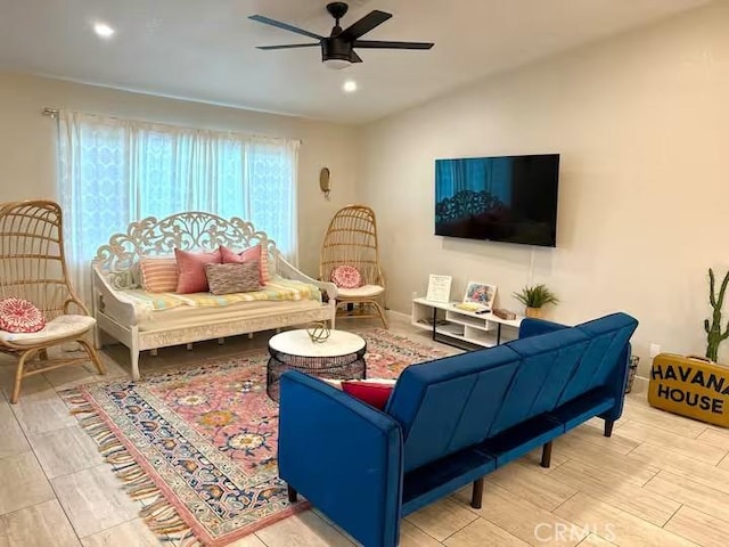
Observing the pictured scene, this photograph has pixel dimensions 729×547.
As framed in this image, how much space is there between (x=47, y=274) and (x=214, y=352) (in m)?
1.60

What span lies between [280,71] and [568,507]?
3970mm

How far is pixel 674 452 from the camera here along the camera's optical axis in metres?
2.96

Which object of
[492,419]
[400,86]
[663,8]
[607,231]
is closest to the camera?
[492,419]

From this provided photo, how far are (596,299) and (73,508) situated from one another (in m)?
3.95

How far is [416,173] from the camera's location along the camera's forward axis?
5781 mm

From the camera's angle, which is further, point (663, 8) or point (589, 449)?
point (663, 8)

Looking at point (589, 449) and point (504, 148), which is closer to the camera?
point (589, 449)

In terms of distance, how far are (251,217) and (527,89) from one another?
10.2ft

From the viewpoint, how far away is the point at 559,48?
13.8ft

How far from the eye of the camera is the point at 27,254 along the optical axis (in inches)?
167

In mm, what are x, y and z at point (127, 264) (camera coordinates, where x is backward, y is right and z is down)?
(-4719, -2240, -81)

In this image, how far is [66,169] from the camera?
4387mm

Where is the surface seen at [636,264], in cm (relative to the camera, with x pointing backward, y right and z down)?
(-400, 217, -7)

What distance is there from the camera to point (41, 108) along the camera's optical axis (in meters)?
4.28

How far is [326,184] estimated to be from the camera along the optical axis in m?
6.29

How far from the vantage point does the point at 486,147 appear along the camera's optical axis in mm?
4996

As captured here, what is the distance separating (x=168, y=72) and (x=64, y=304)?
6.98 feet

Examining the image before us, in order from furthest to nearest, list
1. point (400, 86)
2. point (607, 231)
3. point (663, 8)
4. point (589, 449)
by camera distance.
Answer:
point (400, 86) > point (607, 231) > point (663, 8) > point (589, 449)

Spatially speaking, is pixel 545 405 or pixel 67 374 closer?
pixel 545 405

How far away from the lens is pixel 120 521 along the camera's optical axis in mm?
2199

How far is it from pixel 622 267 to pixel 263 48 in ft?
10.5

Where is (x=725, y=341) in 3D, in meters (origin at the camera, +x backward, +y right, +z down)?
(-3.55, 2.56, 0.48)
